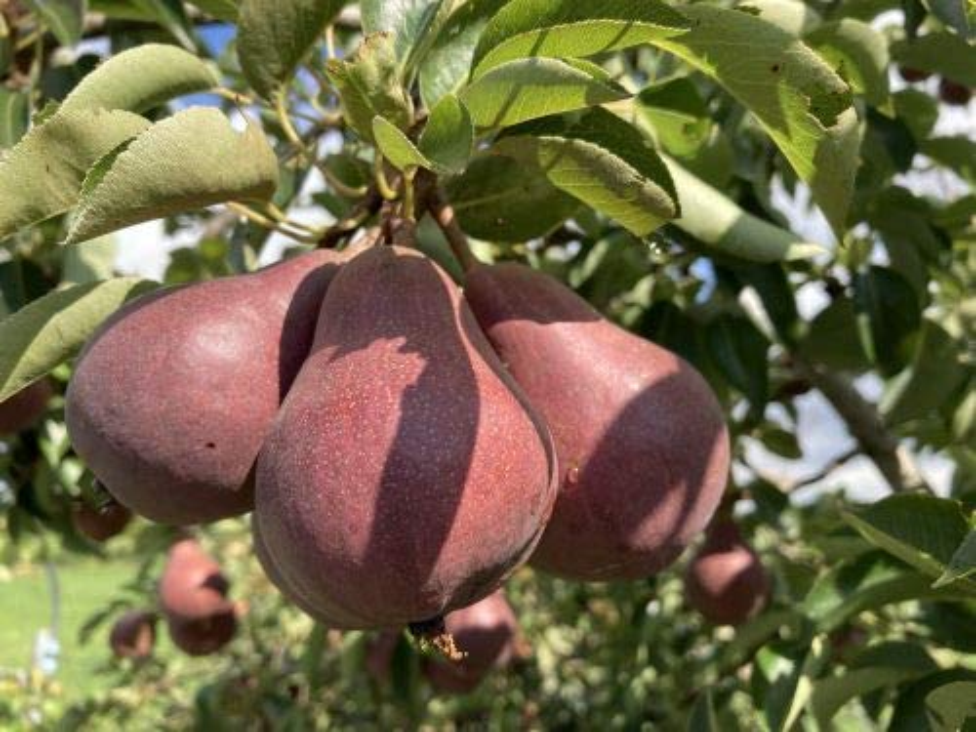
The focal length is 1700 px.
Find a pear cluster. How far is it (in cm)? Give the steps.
Position in the image: (401, 434)
Opposite edges: (67, 405), (729, 457)
Apparent span = sqrt((729 - 67)**2 + (457 - 405)**2) = 664 px
Real span ~ 16.6 cm
Distance = focal length * real span / apparent span = 1700 * 16.6 / 664 = 42.5 cm
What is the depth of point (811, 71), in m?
0.420
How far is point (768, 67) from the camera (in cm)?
42.4
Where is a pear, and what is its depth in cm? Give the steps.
Position in the image: (399, 453)
Opposite edges: (395, 625), (406, 250)
Apparent span = sqrt((406 - 395)**2 + (625 - 250)**2) = 375 px
Real span ~ 8.8 cm
Distance = focal length * real span / apparent span = 1700 * 8.8 / 375 = 39.9 cm
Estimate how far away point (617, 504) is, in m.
0.432
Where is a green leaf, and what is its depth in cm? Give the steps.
Position in the image: (176, 172)
Opposite edges: (79, 207), (266, 143)
Apparent span = sqrt((266 - 79)**2 + (207 - 143)**2) = 198 px
Real span ~ 4.9 cm
Distance = focal length * real span / apparent span = 1700 * 4.9 / 198 = 42.1 cm
